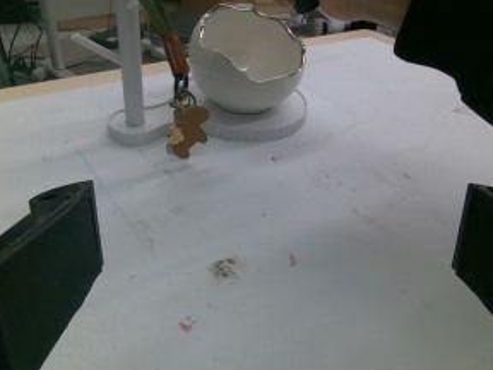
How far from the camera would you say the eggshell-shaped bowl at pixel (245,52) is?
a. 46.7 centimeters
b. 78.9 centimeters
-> a. 46.7 centimeters
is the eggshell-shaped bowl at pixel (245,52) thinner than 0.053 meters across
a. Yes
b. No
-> b. No
